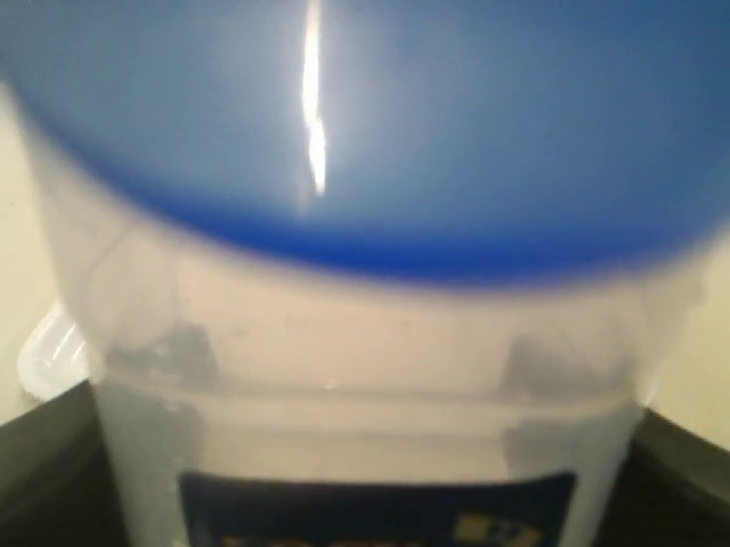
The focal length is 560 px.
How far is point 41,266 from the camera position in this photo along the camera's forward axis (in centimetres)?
30.3

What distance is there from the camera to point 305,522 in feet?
0.165

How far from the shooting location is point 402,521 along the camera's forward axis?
52 millimetres

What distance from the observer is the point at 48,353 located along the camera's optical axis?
9.49 inches

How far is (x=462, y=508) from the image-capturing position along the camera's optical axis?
56 millimetres

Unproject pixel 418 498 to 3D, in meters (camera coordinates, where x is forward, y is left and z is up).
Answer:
(0.058, -0.006, -0.026)

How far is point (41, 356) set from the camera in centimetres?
23.9

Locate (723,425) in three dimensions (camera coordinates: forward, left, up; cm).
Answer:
(22.1, -14.1, -6.9)

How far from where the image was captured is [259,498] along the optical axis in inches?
2.20

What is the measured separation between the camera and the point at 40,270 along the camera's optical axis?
0.300m

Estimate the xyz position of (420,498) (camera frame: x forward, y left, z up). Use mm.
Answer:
(58, -6, -26)

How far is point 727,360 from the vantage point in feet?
0.817
